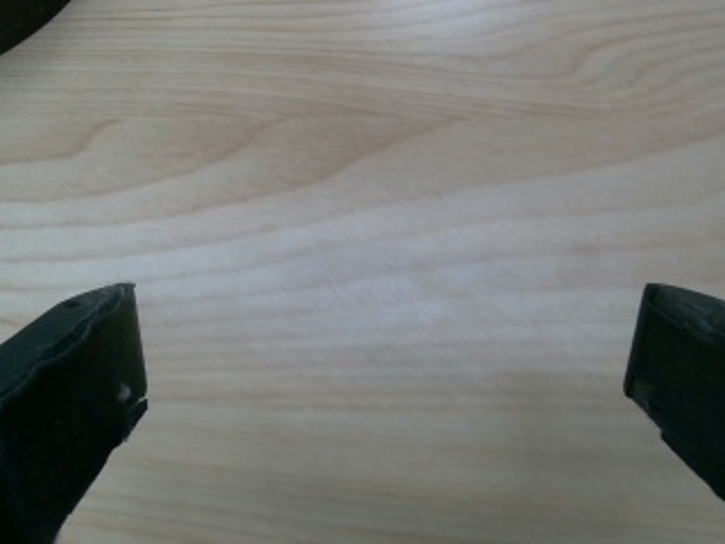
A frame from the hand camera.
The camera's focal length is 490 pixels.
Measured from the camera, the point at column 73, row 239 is 14.0 cm away.
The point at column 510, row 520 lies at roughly 11.5 cm from the camera.
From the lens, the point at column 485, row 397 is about 12.3 cm away.
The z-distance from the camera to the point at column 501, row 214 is 13.7 cm.
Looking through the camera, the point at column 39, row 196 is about 14.5 cm away.
